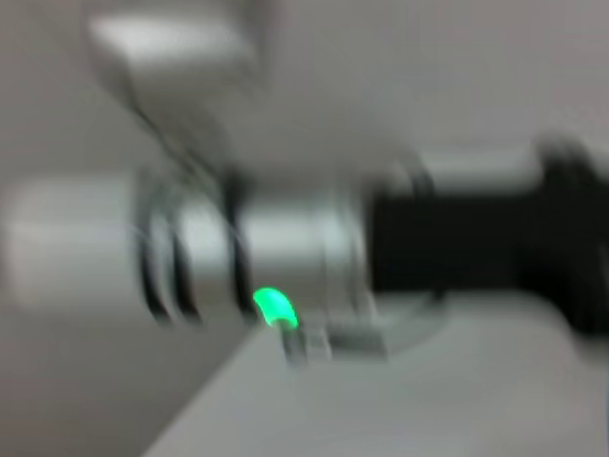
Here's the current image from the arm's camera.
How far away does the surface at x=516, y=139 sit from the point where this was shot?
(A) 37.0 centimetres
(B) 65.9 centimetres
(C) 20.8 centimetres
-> (B)
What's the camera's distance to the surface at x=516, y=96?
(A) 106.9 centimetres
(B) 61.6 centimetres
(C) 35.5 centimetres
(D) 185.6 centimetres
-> (B)
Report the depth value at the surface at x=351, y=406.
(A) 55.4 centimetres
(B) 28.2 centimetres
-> (A)
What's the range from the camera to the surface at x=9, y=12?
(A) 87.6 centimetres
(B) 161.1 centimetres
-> (A)
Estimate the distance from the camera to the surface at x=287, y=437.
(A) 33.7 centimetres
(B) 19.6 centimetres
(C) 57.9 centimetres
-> (C)
